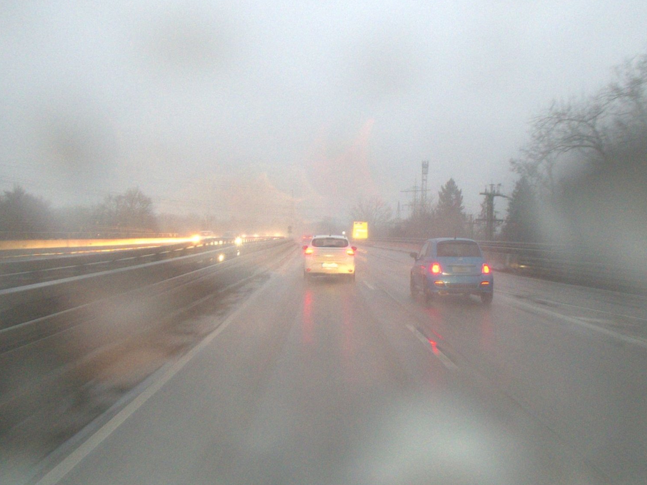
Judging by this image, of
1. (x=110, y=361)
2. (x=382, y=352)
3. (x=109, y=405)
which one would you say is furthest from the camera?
(x=382, y=352)

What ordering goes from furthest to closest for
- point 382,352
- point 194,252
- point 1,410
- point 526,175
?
1. point 194,252
2. point 526,175
3. point 382,352
4. point 1,410

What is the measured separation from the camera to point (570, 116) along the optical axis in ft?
120

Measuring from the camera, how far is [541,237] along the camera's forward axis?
600 inches

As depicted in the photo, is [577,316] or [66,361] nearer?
[66,361]

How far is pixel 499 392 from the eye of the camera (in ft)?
22.7

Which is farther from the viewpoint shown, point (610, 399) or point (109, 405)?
point (610, 399)

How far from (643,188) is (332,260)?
19251 millimetres

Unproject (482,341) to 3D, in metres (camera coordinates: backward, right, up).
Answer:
(-15.19, 3.48, -2.07)

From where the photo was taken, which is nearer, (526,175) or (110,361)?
(110,361)

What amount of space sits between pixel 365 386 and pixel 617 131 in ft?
102

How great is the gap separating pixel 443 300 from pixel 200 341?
672 centimetres

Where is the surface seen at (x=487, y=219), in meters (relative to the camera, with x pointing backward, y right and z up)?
(-15.28, 3.61, 0.48)

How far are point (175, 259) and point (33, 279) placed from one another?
10057 millimetres

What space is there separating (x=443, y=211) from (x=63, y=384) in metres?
10.2

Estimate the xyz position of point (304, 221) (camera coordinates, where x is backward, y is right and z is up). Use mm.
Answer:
(-22081, -597, 643)

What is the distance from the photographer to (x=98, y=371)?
7.81 m

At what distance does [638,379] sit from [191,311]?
8473 millimetres

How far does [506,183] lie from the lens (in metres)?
15.5

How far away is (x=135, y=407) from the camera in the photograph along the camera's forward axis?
20.7 feet

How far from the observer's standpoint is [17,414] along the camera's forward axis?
586 cm

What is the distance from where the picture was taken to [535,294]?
596 inches

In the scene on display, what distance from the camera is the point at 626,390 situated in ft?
23.1
